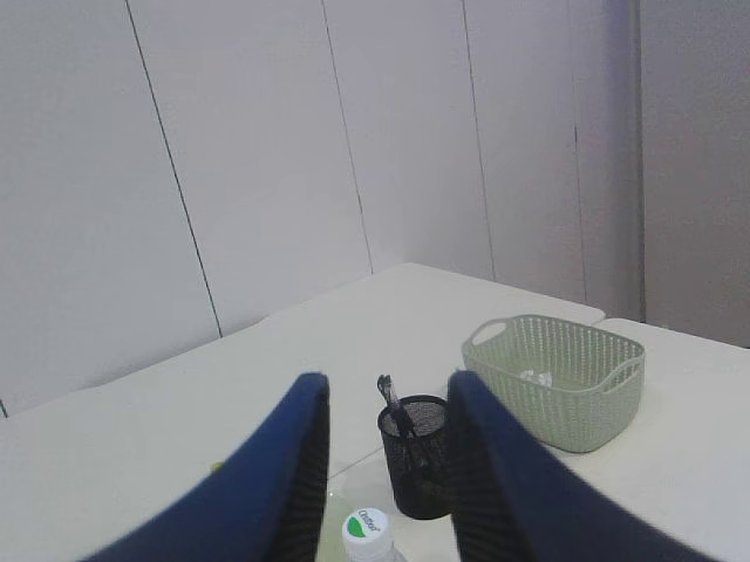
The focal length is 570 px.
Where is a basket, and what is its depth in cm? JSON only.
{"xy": [568, 377], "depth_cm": 80.7}
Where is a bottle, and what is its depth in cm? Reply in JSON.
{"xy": [366, 529], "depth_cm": 37.6}
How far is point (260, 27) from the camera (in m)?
1.167
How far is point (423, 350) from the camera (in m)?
1.001
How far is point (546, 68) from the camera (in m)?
1.663
